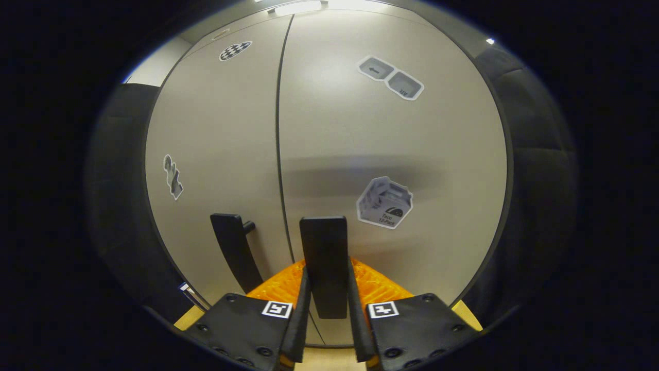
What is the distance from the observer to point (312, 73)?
110mm

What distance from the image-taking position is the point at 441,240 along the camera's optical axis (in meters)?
0.129

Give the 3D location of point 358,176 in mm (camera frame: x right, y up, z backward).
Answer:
(21, 11, -123)

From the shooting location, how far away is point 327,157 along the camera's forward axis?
0.401 ft

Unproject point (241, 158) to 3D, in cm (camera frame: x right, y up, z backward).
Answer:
(-7.6, 3.0, -12.5)

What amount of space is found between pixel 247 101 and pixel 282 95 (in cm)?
3.5

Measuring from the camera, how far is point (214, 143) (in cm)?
12.4

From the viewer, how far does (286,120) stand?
0.119m

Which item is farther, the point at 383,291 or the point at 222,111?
the point at 222,111

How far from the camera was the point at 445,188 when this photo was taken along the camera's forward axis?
120 millimetres

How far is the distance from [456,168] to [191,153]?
10.31 inches

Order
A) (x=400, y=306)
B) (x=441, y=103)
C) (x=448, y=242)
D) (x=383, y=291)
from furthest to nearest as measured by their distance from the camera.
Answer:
1. (x=448, y=242)
2. (x=441, y=103)
3. (x=383, y=291)
4. (x=400, y=306)

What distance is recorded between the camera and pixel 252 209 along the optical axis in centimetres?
13.2

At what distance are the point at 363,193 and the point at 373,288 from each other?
0.077 metres

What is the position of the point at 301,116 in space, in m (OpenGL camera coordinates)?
(-0.023, 0.065, -0.118)

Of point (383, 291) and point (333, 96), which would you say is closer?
point (383, 291)

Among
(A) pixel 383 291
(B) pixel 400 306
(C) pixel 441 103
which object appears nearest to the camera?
(B) pixel 400 306

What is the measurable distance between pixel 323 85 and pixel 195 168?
0.500 feet

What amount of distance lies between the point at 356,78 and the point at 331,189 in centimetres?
10.9

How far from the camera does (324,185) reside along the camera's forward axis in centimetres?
12.6

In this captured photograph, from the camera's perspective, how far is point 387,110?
0.370 ft

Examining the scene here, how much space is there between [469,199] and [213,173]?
24.6cm

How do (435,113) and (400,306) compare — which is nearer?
(400,306)
